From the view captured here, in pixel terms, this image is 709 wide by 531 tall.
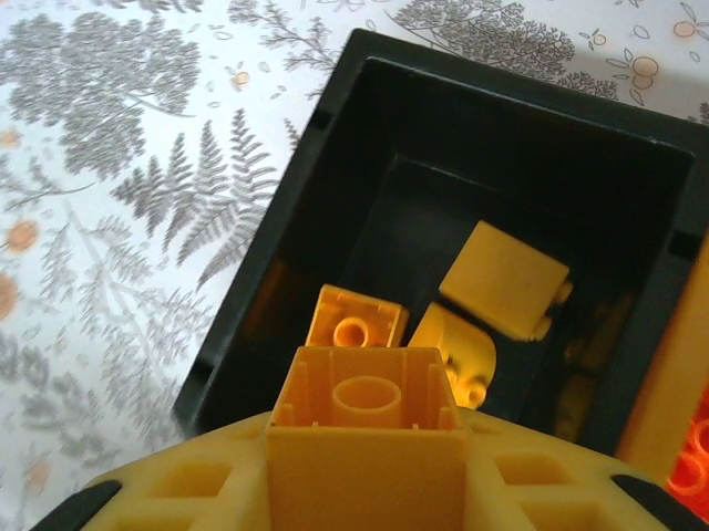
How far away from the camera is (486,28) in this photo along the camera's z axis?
21.9cm

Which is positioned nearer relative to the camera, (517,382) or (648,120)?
(648,120)

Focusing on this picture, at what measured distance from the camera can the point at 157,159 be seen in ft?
0.808

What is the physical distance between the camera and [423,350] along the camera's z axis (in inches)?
3.67

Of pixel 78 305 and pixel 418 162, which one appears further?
pixel 78 305

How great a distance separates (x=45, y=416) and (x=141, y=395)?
0.197 feet

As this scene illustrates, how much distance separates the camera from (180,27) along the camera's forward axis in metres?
0.259

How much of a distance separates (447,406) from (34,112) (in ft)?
1.043

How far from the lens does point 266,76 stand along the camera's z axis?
0.789 ft

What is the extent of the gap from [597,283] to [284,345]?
124 millimetres

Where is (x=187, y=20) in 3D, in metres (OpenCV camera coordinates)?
(-0.103, -0.148, 0.258)

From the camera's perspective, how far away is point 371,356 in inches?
3.69

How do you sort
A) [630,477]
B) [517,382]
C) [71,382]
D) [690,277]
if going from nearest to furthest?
[630,477]
[690,277]
[517,382]
[71,382]

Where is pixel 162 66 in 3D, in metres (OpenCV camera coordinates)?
(-0.117, -0.119, 0.256)

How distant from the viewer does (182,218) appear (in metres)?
0.237

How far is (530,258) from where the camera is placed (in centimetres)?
16.4

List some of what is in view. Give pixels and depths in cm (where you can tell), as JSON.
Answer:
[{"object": "yellow brick", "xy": [367, 425]}, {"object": "black bin", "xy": [284, 260], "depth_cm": 15.0}]
